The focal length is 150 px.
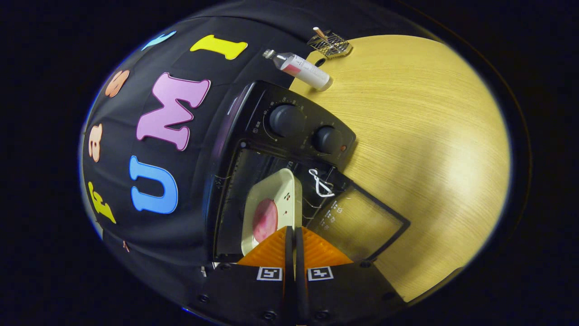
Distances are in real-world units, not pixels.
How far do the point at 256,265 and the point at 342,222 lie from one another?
182 mm

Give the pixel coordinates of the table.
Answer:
(420, 136)

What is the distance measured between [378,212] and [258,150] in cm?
18.3

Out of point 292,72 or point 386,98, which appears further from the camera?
point 292,72

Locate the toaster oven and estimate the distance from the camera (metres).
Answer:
(253, 122), 0.124 metres

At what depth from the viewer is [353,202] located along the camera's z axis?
216mm

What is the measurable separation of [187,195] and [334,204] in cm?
68.4

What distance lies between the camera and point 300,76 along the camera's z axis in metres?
0.287

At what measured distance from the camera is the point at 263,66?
537 mm

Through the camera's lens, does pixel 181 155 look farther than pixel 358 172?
Yes

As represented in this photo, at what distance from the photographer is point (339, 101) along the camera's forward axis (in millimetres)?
285

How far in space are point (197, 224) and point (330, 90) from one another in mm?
905

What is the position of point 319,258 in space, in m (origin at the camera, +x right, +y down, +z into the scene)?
(0.017, 0.070, 0.083)

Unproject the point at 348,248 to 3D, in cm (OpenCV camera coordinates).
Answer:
(8.8, 14.9, 19.7)

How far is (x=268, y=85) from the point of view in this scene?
4.58 inches

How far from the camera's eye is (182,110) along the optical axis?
0.454 metres

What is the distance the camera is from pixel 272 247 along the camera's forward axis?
0.099 m

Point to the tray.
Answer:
(282, 190)

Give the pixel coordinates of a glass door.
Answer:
(362, 222)

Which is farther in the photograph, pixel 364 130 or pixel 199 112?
pixel 199 112

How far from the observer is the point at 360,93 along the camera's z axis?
0.238 m
